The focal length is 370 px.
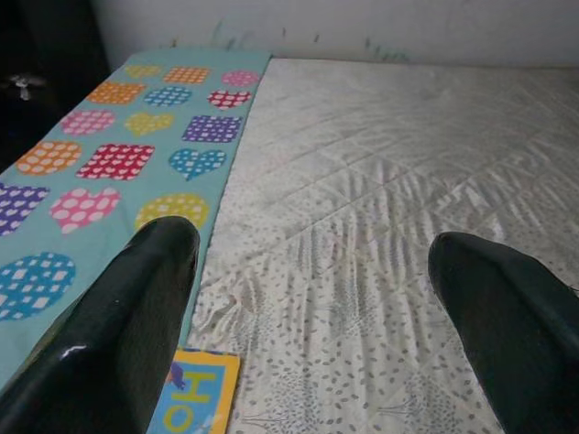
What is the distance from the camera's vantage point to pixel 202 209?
2.318ft

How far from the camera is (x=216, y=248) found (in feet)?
2.07

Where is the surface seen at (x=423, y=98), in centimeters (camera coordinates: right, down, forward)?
(40.9, -36.2, 113.6)

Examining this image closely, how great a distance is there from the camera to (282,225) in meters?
0.68

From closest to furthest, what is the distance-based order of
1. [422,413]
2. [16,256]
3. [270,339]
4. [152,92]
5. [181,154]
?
[422,413]
[270,339]
[16,256]
[181,154]
[152,92]

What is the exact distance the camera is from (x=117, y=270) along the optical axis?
7.2cm

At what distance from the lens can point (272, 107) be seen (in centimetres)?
105.7

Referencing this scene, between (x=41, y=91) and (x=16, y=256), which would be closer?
(x=16, y=256)

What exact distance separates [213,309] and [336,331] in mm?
180

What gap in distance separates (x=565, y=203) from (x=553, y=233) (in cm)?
11.8

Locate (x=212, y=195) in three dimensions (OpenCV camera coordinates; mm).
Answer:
(-153, -42, 740)

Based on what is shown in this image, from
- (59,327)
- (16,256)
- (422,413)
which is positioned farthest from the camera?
(16,256)

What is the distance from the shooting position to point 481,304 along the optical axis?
0.257ft

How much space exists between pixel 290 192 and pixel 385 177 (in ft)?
0.69

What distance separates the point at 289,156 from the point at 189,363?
522 mm

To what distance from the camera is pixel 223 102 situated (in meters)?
1.07

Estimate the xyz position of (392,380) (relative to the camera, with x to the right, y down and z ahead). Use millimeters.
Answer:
(127, 201, 457)

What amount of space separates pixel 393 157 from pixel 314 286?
427 millimetres

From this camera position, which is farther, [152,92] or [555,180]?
[152,92]

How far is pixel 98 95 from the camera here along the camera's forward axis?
3.472ft

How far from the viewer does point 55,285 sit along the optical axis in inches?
22.12

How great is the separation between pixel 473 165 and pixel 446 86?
489mm
